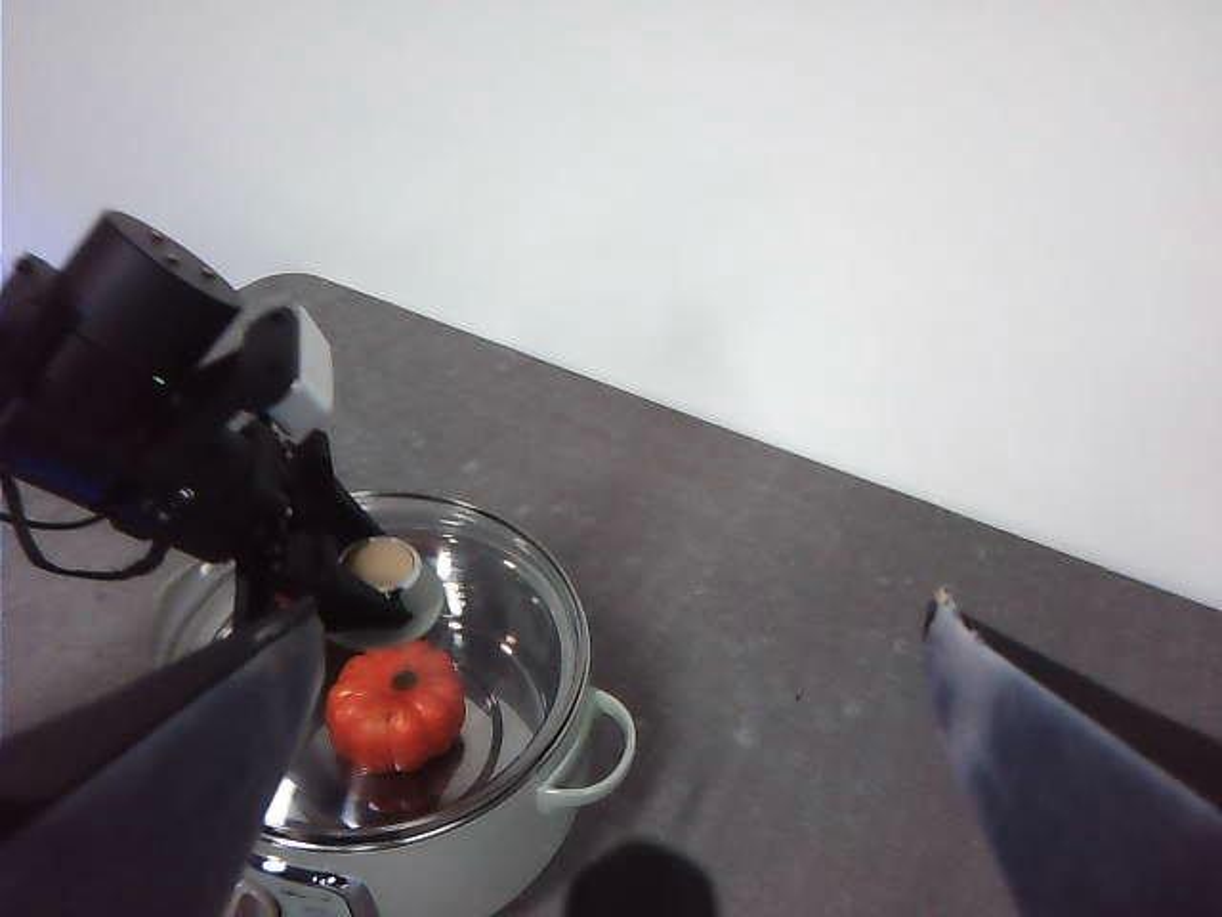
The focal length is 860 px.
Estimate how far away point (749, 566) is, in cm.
76.1
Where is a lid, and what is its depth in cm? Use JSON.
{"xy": [516, 614], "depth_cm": 56.6}
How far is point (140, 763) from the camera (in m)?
0.085
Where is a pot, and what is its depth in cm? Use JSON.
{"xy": [478, 860], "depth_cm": 44.3}
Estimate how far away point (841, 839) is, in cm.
57.3
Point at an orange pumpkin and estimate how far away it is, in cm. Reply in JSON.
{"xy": [396, 702], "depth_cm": 50.3}
